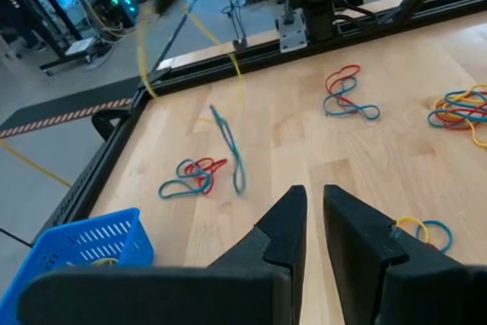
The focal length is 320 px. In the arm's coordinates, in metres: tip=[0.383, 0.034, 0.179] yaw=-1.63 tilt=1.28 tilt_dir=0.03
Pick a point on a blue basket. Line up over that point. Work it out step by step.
Blue basket: pixel (109, 235)
Going straight down, the gripper lands: below the image
Gap right in the image ≈ -0.240 m
Gap up in the image ≈ 0.135 m
Image right, in the arm's axes = (cos(yaw), sin(yaw)) = (cos(-1.63), sin(-1.63)) = (-0.059, -0.998)
Image up, in the arm's axes = (-sin(yaw), cos(yaw)) = (0.998, -0.059)
Move = gap right · image right + gap up · image up = -0.240 · (-0.059, -0.998) + 0.135 · (0.998, -0.059) = (0.149, 0.232) m
New position = tip + move = (0.383, 0.034) + (0.149, 0.232) = (0.532, 0.266) m
Length of the move = √(0.149² + 0.232²) = 0.276 m
Already lined up (within 0.02 m)? 0.276 ≥ 0.02, so no
